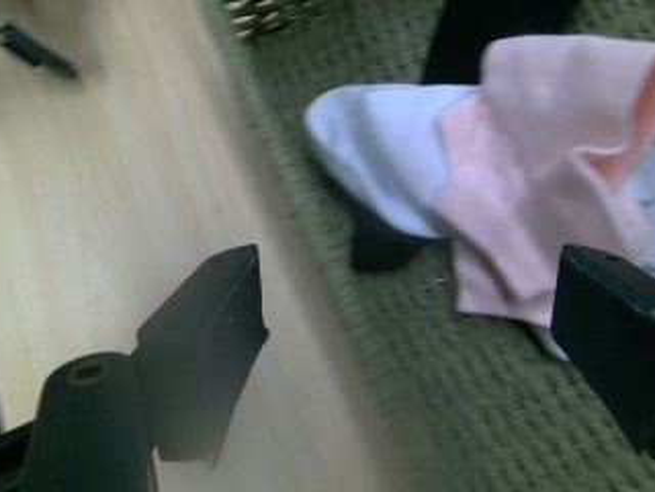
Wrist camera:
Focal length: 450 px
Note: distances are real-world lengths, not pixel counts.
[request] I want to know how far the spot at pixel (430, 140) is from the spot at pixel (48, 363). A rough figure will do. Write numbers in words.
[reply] twenty-four centimetres
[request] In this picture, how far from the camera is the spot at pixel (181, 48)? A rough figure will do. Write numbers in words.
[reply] thirty centimetres
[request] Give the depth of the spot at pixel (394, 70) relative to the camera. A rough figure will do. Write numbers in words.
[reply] twenty-seven centimetres
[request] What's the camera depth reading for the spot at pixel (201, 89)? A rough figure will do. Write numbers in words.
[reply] twenty-nine centimetres
